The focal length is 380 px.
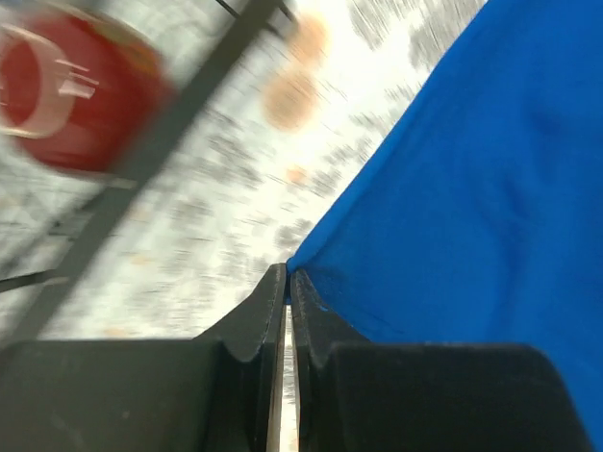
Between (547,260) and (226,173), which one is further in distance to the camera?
(226,173)

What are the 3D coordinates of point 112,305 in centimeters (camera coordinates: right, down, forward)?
(-15.7, 6.6, 30.7)

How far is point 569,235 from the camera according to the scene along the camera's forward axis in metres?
0.186

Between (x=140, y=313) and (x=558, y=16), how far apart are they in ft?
1.052

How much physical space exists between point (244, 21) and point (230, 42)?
0.016 m

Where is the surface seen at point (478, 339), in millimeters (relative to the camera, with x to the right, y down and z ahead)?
(94, 60, 200)

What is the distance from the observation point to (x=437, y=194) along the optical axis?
186mm

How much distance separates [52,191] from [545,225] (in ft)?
1.127

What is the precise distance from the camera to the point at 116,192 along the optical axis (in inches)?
10.65

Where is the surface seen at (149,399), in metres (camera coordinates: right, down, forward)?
(-0.012, 0.014, 0.030)

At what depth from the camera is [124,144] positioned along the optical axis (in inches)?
9.48

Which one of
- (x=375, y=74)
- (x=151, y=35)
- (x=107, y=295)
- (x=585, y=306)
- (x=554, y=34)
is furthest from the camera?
(x=107, y=295)

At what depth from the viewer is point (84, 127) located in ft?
0.700

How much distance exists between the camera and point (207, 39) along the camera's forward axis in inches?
9.87

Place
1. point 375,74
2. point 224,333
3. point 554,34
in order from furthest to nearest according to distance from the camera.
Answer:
point 375,74 > point 554,34 > point 224,333

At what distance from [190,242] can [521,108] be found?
0.223 meters

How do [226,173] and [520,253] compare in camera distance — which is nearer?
[520,253]

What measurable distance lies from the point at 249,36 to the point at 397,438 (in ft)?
0.852

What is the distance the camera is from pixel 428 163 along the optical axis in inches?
7.16

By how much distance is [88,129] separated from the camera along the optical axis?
0.708 ft

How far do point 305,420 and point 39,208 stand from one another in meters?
0.330

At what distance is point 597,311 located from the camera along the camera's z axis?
0.189 metres

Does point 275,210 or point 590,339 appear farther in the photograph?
point 275,210
